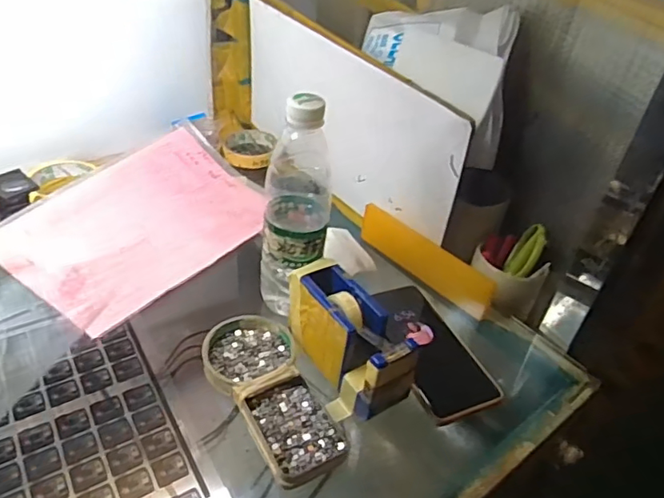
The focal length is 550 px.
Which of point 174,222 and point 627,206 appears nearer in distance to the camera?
point 627,206

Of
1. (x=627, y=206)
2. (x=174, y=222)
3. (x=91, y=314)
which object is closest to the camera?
(x=627, y=206)

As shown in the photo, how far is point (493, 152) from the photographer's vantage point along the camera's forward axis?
2.032 ft

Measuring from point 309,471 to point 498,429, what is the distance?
1.128ft

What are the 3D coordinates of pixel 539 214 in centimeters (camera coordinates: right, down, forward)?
(24.4, -4.1, 64.0)

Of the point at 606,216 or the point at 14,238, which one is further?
the point at 14,238

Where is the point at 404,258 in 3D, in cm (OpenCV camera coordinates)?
(8.7, 1.1, 65.5)

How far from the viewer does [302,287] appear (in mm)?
500

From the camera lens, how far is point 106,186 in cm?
69.6

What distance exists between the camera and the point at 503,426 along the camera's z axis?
2.235ft

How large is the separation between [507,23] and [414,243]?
0.261m

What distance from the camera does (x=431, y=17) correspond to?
2.195 feet

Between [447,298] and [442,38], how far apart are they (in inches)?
11.95

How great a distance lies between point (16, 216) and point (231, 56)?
0.398m

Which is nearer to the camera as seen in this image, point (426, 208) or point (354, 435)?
point (354, 435)

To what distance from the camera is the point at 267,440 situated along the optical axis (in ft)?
1.448

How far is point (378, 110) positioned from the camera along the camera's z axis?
0.645 meters

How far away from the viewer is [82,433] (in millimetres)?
447

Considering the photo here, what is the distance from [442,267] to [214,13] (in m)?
0.515

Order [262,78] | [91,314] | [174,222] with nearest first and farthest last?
[91,314], [174,222], [262,78]

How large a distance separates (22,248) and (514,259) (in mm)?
567

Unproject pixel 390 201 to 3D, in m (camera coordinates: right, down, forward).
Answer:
(0.072, -0.059, 0.681)

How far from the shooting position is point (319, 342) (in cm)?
50.1
